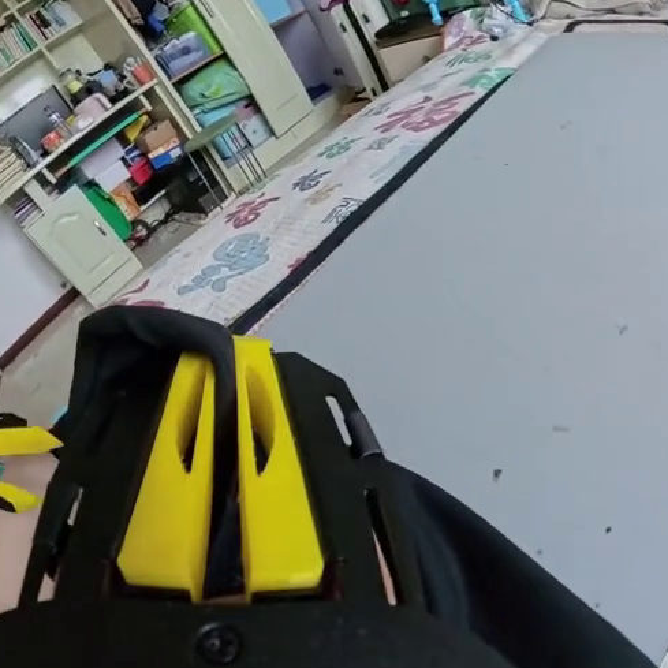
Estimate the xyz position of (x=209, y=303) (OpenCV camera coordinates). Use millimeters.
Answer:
(-186, -47, 567)

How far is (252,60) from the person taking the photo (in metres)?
2.535

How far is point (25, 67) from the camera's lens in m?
1.923

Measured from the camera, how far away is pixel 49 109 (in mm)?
2075

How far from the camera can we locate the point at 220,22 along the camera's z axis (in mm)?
2265

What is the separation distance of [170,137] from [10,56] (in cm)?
147.5

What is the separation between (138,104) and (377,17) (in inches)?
68.45

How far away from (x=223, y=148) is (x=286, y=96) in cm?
67.8

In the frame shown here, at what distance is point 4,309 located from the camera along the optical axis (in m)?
2.543

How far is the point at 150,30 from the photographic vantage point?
6.975ft

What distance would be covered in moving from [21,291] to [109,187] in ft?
4.155

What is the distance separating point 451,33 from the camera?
61.80 inches

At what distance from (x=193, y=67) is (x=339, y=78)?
1385 millimetres

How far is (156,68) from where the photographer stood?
2.139m

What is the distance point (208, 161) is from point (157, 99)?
0.612 metres

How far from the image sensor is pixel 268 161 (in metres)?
2.940

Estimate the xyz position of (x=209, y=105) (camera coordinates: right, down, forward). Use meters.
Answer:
(-0.840, -1.742, 2.560)

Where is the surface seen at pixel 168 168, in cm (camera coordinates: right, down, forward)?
(-117.4, -126.4, 258.4)
